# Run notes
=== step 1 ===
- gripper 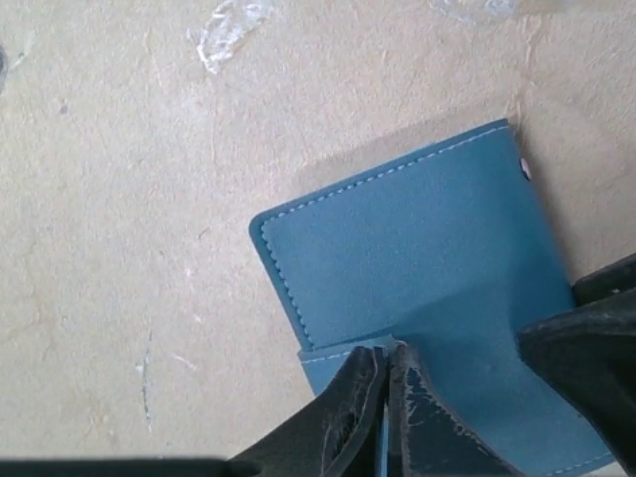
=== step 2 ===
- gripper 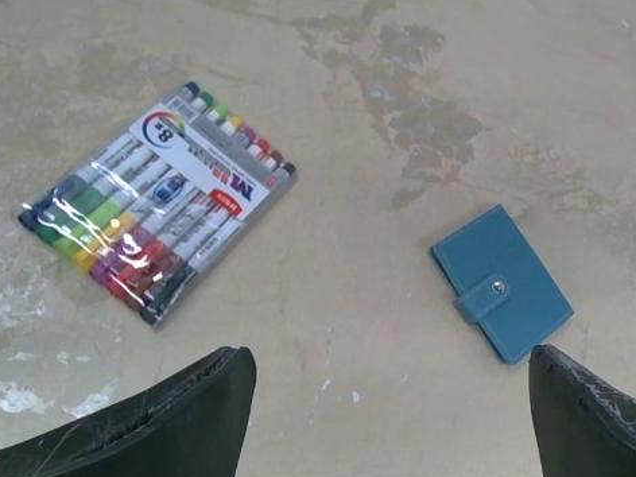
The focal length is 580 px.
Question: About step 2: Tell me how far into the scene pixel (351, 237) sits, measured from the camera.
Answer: Approximately 0.42 m.

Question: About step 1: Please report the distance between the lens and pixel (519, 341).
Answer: Approximately 0.15 m.

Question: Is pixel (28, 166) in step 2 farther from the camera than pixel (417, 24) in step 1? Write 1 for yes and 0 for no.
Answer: 1

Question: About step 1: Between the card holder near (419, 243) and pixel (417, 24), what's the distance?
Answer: Approximately 0.06 m.

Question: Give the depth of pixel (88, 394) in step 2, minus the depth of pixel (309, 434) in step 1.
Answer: 0.27 m.

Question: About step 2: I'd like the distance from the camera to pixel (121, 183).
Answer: Approximately 0.39 m.

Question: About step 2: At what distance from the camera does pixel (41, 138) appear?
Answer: Approximately 0.40 m.

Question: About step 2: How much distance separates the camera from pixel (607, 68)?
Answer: Approximately 0.53 m.

